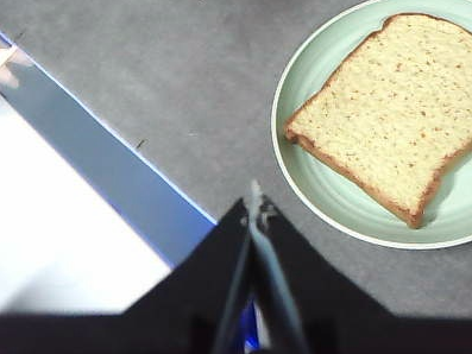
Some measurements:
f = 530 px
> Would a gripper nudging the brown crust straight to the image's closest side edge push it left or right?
Right
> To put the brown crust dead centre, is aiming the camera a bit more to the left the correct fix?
No
